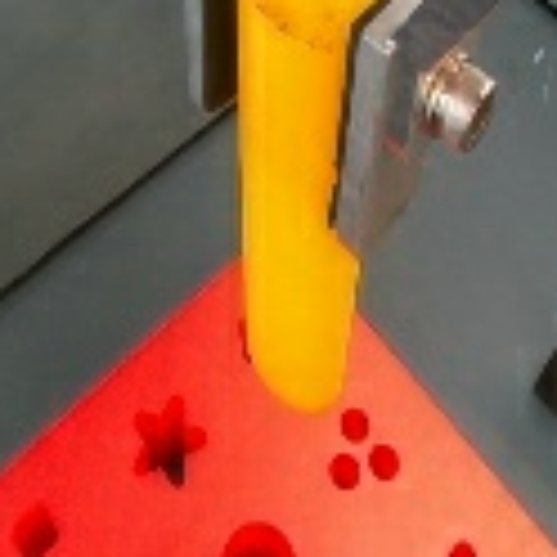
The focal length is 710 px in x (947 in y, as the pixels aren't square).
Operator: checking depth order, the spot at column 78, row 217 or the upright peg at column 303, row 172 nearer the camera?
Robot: The upright peg at column 303, row 172.
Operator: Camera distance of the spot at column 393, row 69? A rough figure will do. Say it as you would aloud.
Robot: Five inches.
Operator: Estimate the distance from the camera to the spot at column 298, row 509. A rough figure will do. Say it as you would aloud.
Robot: Thirteen inches.
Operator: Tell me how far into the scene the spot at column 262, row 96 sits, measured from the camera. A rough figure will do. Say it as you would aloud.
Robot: Six inches.
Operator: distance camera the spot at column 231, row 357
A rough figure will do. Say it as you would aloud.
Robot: Fifteen inches.
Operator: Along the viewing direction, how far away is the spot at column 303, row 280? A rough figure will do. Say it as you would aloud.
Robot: Seven inches.
